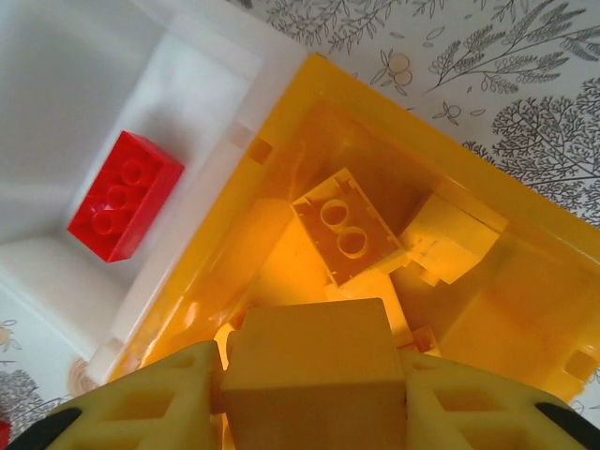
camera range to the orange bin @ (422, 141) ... 11cm
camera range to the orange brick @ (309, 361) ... 8cm
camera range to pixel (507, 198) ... 11cm
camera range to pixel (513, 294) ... 15cm
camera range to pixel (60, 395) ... 23cm
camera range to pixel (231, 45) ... 13cm
